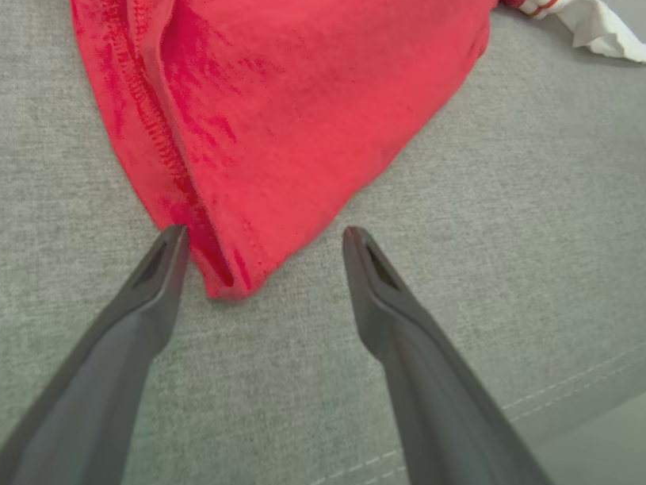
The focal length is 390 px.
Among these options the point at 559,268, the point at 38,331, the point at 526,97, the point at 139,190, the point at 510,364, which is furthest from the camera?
the point at 526,97

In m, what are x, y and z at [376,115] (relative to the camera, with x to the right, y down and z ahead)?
(0.020, -0.047, 0.146)

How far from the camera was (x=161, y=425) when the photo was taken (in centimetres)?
9.4

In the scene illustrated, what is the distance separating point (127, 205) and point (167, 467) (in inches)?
2.74

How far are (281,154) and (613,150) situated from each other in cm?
19.5

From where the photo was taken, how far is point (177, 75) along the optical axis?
114mm

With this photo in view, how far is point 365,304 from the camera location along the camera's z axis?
0.088 meters

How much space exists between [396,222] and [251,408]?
80 mm

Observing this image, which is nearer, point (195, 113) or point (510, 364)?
point (195, 113)

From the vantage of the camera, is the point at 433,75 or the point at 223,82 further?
the point at 433,75

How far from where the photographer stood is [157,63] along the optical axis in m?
0.107

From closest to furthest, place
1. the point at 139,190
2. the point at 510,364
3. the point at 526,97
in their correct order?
the point at 139,190, the point at 510,364, the point at 526,97

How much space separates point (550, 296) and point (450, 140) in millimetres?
73

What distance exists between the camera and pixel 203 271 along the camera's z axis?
0.109 meters

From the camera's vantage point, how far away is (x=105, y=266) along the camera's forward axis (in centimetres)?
9.8

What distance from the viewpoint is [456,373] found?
0.231ft

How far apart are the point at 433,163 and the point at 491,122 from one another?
48 mm

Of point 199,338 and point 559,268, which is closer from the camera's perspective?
point 199,338

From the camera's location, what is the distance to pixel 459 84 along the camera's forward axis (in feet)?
0.583

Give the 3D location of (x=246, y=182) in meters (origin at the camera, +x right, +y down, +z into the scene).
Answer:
(-0.024, -0.019, 0.117)

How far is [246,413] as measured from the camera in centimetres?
10.4

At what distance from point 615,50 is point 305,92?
0.249 m

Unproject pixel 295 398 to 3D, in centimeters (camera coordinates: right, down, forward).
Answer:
(-0.8, 4.4, 11.2)
